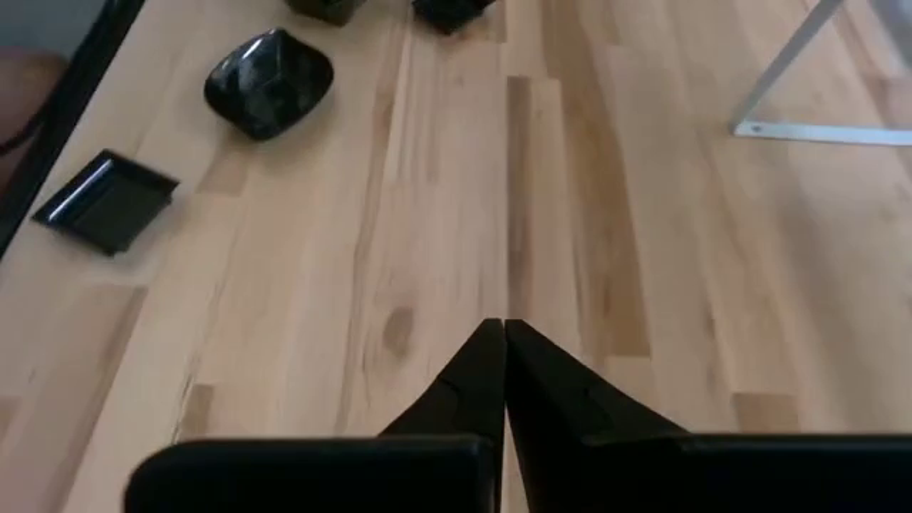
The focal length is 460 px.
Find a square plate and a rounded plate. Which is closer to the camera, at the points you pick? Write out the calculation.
Square plate: pixel (106, 200), depth ≈ 30.1 cm
Rounded plate: pixel (268, 83), depth ≈ 35.2 cm
Comparison: 30.1 < 35.2
Closer to the camera: square plate
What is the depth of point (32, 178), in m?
0.309
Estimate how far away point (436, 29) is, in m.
0.401
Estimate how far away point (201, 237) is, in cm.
29.8
